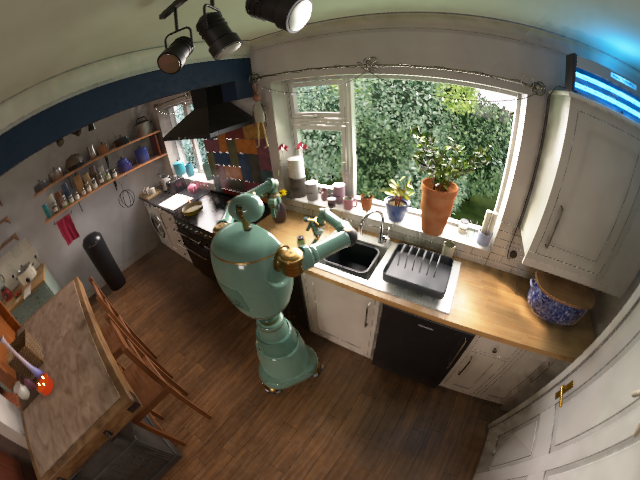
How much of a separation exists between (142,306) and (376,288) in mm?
2849

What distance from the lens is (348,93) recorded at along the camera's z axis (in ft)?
5.125

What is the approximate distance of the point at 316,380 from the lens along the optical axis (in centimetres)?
184.3

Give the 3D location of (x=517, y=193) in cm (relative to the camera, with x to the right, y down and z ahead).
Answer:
(115.2, -27.1, 113.8)

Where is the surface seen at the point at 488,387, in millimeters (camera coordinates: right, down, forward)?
(1203, 1053, 1300)

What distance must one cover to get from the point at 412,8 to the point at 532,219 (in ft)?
4.067

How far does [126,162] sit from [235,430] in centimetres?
342.0

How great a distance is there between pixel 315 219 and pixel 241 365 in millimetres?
1490

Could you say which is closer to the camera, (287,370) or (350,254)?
(287,370)

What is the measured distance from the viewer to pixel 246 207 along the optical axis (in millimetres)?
1024

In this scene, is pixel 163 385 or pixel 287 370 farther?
pixel 287 370

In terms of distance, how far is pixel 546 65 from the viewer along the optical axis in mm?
671

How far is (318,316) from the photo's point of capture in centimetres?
193.8

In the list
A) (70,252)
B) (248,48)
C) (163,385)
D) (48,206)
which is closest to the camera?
(163,385)

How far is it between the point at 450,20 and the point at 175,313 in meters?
3.459

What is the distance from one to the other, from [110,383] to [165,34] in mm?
1813

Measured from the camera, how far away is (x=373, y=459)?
1261mm

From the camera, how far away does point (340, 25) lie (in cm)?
113.2

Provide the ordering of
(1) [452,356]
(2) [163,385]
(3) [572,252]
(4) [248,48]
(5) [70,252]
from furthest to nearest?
(5) [70,252], (4) [248,48], (1) [452,356], (2) [163,385], (3) [572,252]

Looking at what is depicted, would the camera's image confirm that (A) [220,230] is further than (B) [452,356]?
No

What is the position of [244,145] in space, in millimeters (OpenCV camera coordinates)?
(-696, -871, 2142)

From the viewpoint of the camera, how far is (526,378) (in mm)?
1070

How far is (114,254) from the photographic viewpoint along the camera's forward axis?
9.726 ft
